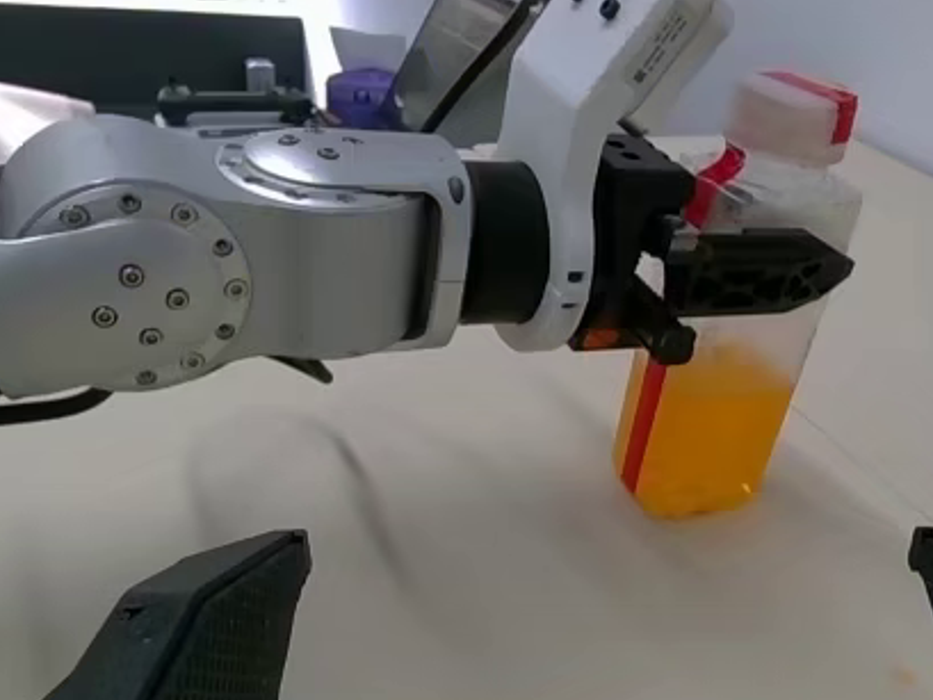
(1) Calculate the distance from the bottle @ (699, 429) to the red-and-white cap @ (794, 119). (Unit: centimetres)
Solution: Approx. 11cm.
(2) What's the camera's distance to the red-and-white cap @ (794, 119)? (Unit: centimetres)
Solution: Approx. 27cm.
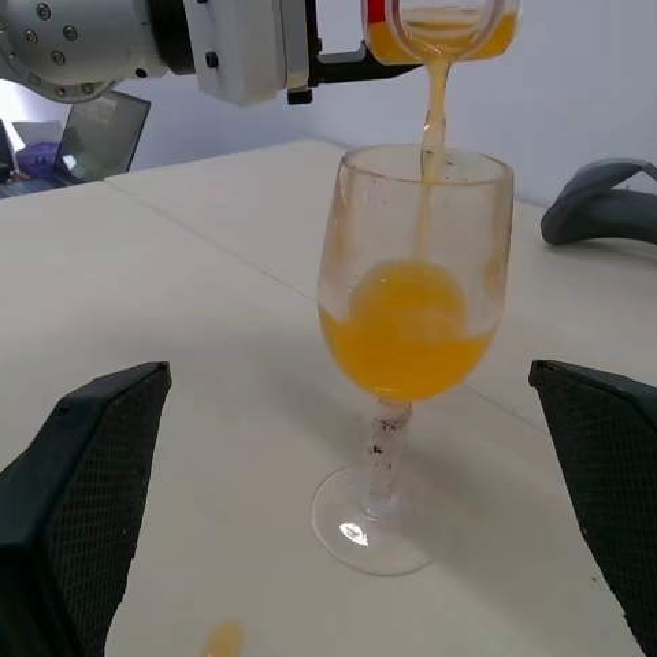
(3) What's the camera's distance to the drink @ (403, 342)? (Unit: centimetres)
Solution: Approx. 18cm.
